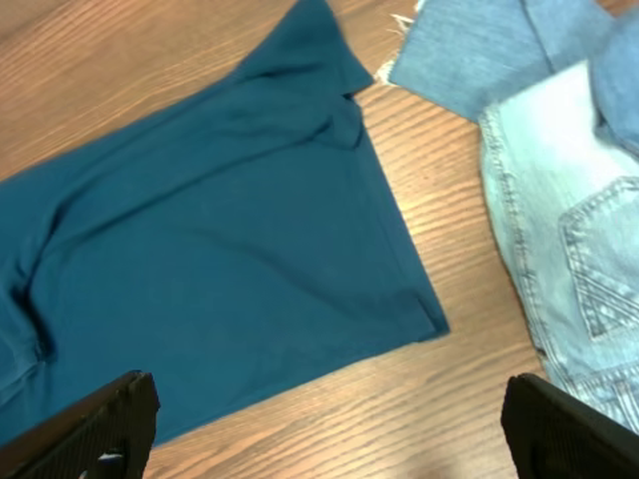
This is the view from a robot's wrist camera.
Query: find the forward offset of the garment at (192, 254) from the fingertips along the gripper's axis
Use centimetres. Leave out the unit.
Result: 34.4
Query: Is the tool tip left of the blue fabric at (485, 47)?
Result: yes
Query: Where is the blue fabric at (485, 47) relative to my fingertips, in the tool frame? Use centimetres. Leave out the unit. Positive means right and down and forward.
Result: [14.9, -6.6, 38.5]
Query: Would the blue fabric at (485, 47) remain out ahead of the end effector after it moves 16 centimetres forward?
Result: yes
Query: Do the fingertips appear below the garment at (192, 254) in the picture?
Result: yes
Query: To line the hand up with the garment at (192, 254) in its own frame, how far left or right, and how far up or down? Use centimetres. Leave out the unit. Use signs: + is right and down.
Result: [-15.0, 14.0]
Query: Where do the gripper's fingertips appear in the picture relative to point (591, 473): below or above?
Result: above
